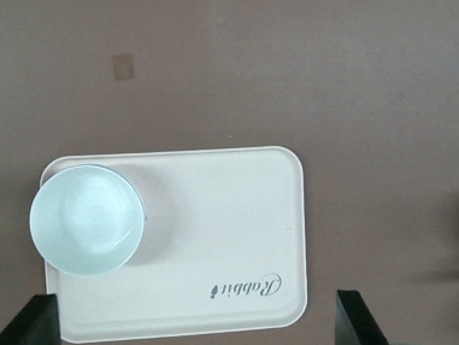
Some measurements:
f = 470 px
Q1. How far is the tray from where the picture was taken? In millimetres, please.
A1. 562

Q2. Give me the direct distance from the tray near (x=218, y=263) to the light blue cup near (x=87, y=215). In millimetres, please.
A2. 165

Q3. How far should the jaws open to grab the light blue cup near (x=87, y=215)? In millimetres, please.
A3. 119

